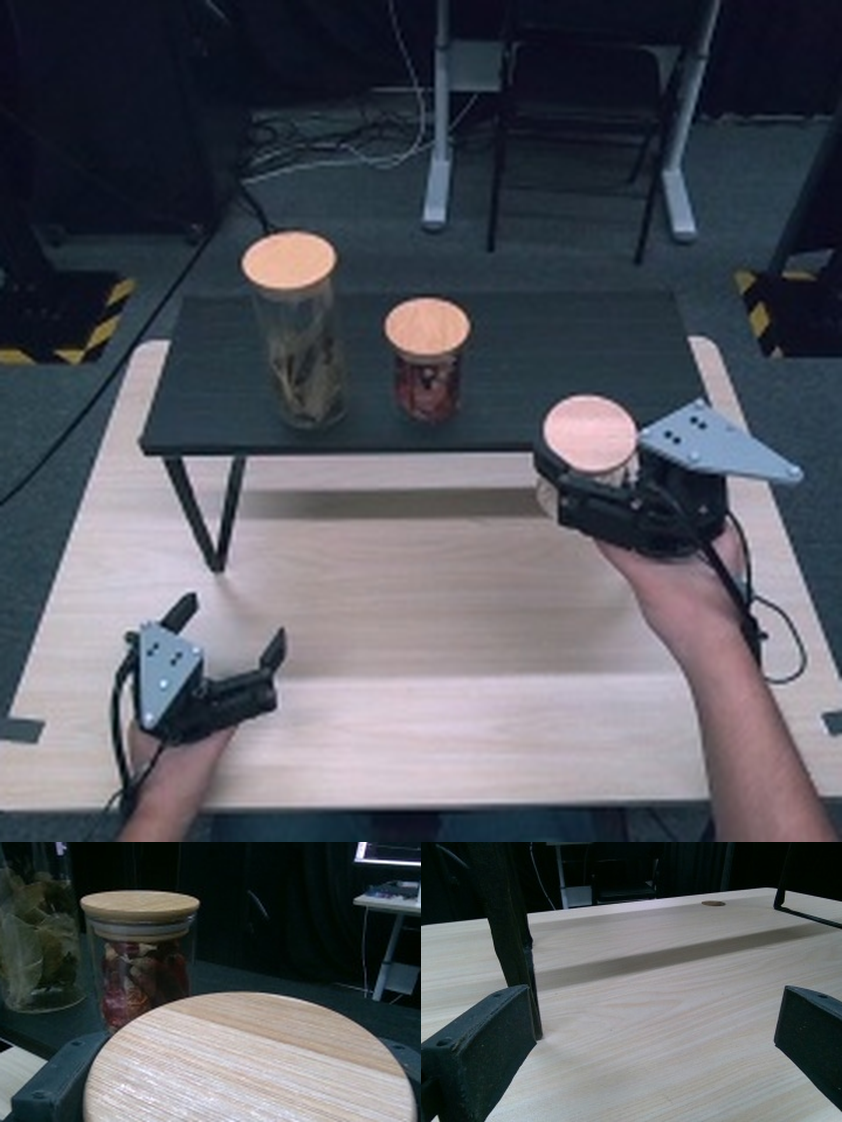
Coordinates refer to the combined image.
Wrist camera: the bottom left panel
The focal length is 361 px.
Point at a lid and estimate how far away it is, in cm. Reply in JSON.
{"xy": [249, 1098], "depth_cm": 6.0}
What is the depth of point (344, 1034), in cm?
7.4
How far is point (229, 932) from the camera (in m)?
1.733
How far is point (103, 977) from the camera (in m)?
0.209
